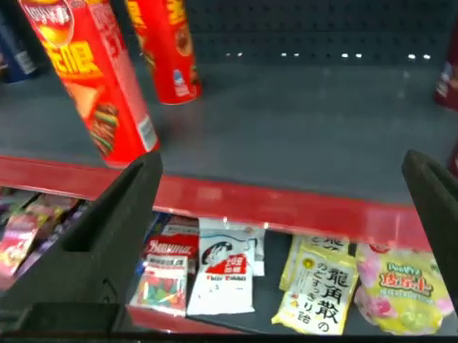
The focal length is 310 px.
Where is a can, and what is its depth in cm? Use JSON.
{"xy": [73, 24], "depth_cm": 23.6}
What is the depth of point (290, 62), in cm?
52.8
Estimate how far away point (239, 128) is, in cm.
39.2
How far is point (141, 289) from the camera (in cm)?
68.1
